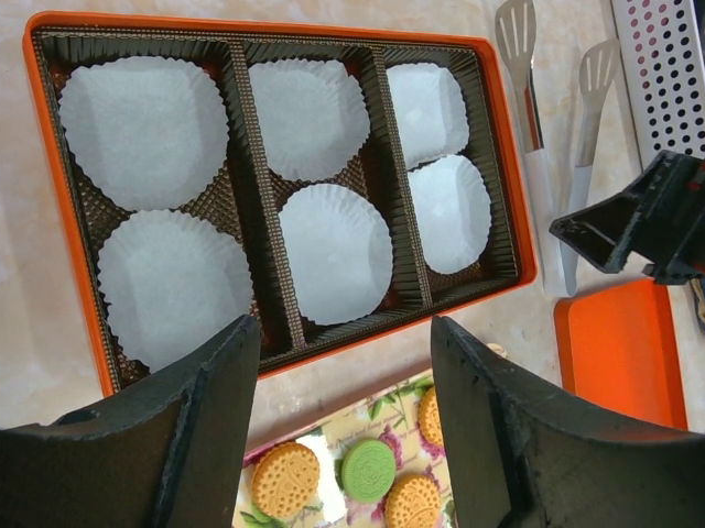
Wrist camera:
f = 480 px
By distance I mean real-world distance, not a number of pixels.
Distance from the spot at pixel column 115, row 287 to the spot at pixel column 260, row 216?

0.091 metres

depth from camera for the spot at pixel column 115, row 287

0.261 metres

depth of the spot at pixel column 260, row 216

0.285 metres

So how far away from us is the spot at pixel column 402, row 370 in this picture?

0.382 metres

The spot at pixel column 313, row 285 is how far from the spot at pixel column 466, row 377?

0.235 metres

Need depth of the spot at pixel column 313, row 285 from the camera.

0.335 metres

